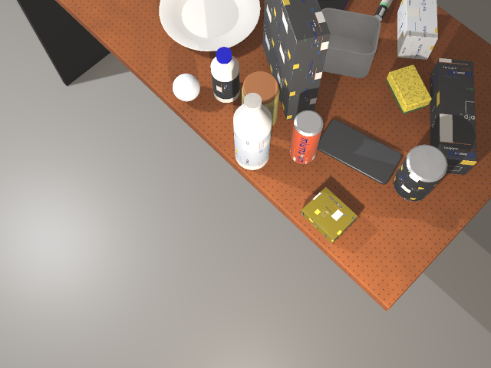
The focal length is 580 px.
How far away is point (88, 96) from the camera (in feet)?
6.72

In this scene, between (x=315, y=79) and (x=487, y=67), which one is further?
(x=487, y=67)

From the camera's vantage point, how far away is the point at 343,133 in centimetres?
117.7

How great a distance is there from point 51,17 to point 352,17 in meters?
1.01

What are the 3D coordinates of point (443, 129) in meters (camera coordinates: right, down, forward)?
(0.382, -0.106, 1.116)

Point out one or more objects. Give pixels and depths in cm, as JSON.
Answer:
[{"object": "can", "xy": [305, 136], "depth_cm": 104.4}, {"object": "box", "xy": [416, 28], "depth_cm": 118.6}]

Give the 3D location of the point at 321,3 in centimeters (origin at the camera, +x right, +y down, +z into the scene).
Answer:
(16.9, -40.4, 129.6)

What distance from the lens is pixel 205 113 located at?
1.21 metres

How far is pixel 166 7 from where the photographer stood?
1284 mm

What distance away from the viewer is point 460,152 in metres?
1.10

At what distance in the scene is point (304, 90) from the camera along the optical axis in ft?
3.60

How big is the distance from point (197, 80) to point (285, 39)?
23.9 centimetres

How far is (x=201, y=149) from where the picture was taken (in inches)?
77.51

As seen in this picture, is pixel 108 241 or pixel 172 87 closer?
pixel 172 87

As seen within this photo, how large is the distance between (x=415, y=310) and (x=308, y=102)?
917 millimetres

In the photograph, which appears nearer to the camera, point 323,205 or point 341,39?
point 323,205

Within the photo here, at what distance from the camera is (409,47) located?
121.6 cm

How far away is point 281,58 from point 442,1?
4.473ft
